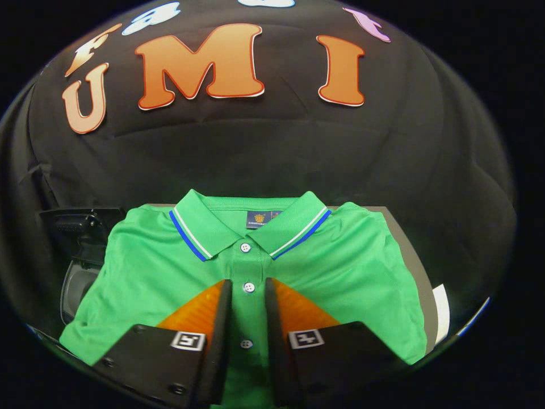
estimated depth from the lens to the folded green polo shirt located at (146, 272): 129 millimeters
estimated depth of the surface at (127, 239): 151 millimeters
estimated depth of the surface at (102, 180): 549 millimeters
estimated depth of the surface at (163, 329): 53 millimeters
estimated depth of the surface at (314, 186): 695 millimeters
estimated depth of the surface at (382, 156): 606 millimeters
